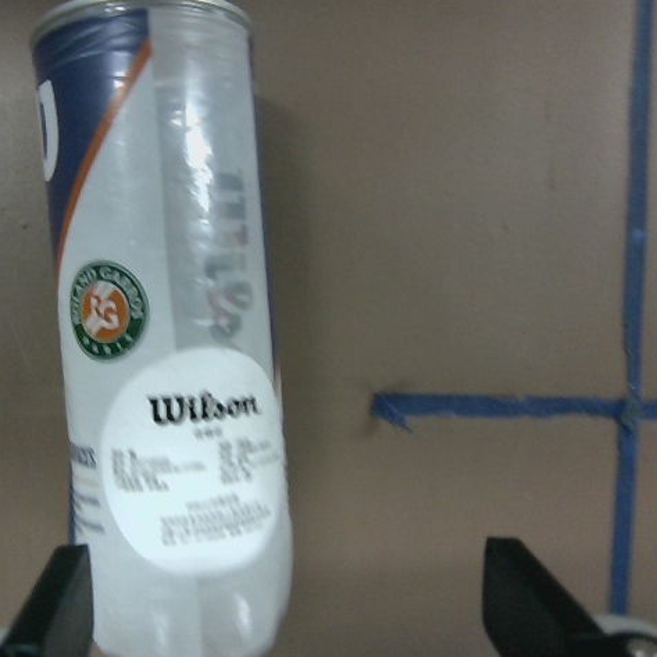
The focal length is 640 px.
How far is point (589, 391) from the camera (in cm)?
28.4
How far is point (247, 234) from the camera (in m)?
0.20
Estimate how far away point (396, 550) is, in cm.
27.6
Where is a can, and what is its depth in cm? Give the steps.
Pixel: (181, 517)
Opposite edges: (59, 334), (270, 317)
Apparent size = √((270 - 59)² + (334 - 317)²) = 212 px
Physical size ≈ 6.7 cm
Distance from the camera = focal length × physical size / apparent size = 640 × 6.7 / 212 = 20.2 cm
